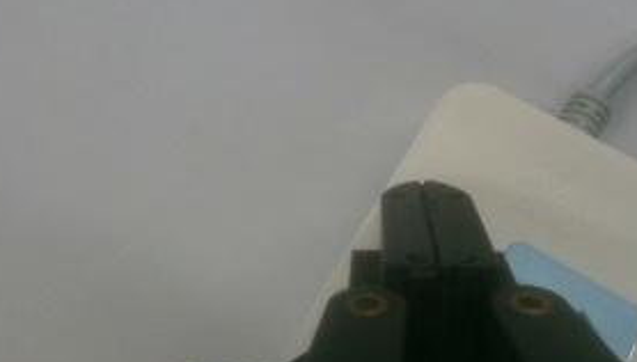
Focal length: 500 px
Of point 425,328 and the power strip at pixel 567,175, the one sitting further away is the power strip at pixel 567,175.
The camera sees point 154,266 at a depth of 14.5cm.
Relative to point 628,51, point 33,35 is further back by 3.4cm.
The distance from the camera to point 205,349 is 13.7cm.
